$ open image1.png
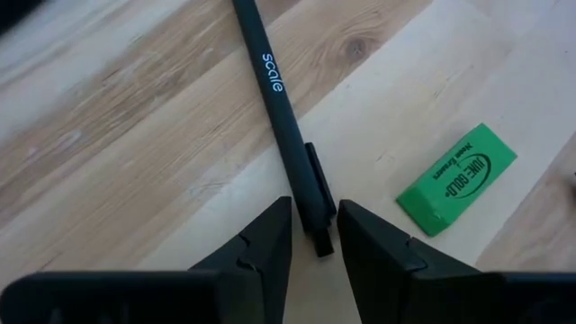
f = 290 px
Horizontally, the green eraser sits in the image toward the right.
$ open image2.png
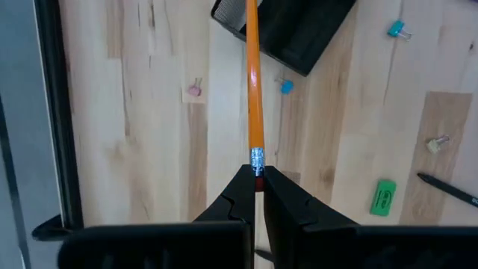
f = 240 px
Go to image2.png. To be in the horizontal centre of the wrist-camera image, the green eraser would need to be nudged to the left.
